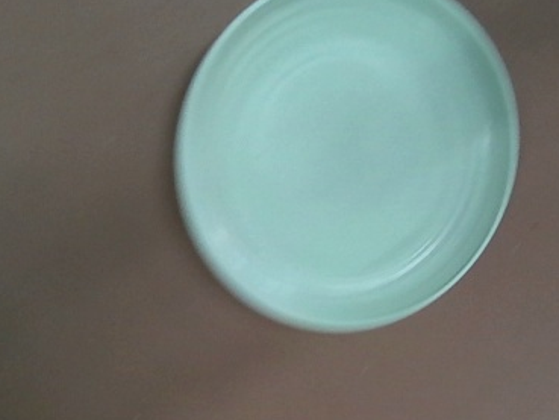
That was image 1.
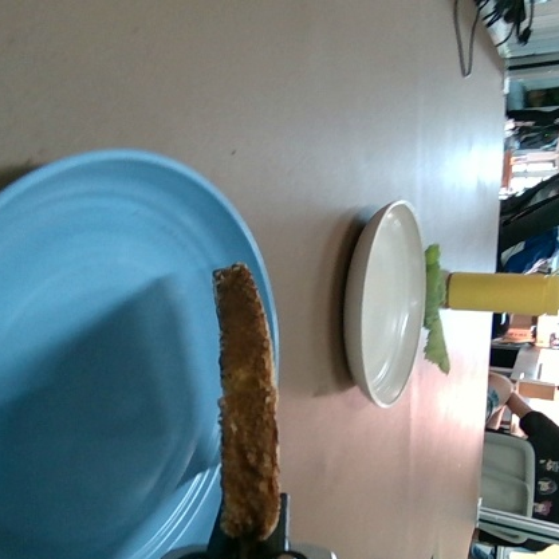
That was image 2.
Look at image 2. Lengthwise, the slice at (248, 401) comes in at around 7.4 centimeters.
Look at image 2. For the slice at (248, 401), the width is 1.4 centimeters.
